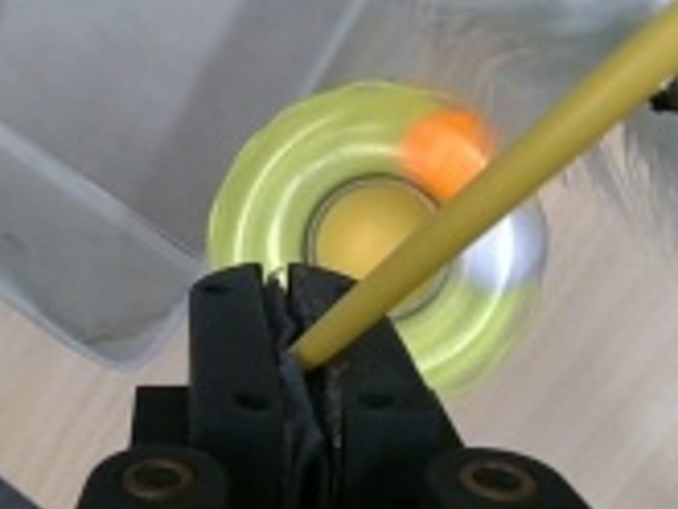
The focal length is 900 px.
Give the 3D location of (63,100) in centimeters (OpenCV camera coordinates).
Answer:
(-15.7, -8.8, 49.4)

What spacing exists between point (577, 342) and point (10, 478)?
13.39 inches

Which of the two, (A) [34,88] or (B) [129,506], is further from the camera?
(A) [34,88]

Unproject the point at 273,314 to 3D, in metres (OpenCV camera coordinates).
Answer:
(-0.010, 0.009, 0.132)

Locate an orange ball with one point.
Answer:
(449, 145)

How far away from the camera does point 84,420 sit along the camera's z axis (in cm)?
51.7

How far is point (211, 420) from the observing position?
0.279 feet

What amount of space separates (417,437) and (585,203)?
401 millimetres

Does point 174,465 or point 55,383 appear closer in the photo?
point 174,465

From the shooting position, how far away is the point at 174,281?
0.450 meters

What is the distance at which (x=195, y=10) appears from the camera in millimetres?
481

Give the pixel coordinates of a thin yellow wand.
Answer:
(581, 112)

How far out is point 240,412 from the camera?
85mm

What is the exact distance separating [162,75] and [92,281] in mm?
155

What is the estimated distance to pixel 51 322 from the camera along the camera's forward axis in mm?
306

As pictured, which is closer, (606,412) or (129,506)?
(129,506)

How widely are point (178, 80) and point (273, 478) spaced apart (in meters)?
0.425

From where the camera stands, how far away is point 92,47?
48.9 centimetres

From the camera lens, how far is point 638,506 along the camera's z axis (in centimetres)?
47.9
